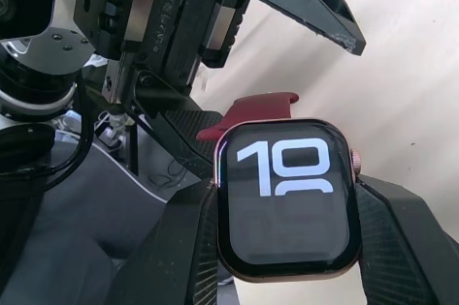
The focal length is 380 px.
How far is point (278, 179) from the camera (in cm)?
9.5
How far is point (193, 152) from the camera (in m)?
0.142
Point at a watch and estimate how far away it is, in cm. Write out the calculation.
Pixel: (288, 198)
Edges: (283, 119), (291, 281)
Size in pixels = √((291 − 283)² + (281 − 119)²) = 162 px
True size ≈ 4.1 cm
Distance from the camera = focal length × true size ÷ size in pixels = 380 × 4.1 ÷ 162 = 9.6 cm
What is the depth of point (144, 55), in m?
0.146
